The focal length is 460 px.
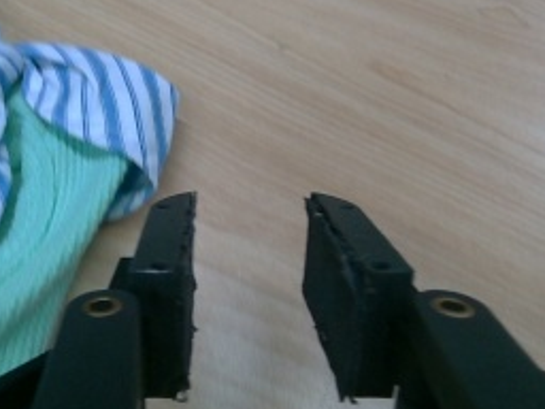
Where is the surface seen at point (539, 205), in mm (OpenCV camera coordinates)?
(88, 0, 167)

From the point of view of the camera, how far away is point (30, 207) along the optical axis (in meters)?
0.130

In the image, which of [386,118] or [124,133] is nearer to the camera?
[124,133]

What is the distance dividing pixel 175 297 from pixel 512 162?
144 mm

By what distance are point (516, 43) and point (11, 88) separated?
19.7cm

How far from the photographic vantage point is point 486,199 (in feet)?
0.542

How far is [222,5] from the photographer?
19.6cm

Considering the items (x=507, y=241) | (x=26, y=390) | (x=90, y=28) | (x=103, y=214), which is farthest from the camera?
(x=90, y=28)

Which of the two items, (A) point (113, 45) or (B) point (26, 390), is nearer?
(B) point (26, 390)

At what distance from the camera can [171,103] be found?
0.496 ft

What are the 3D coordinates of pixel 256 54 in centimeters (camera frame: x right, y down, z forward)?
(-0.7, -6.0, 18.4)

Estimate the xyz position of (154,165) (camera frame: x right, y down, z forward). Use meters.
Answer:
(-0.036, -0.012, 0.136)

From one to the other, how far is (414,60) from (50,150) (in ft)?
0.468

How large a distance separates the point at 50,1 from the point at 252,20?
8.7cm

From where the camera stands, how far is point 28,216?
5.10 inches

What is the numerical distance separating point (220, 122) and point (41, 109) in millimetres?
61

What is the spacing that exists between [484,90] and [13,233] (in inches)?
6.94

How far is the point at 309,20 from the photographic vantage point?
0.646 ft

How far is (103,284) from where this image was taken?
13.3 cm

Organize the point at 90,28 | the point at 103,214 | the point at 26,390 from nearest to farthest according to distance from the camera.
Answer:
the point at 26,390, the point at 103,214, the point at 90,28

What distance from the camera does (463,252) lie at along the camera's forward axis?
155 mm

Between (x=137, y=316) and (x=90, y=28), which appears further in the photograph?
(x=90, y=28)

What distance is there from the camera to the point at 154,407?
4.73 inches
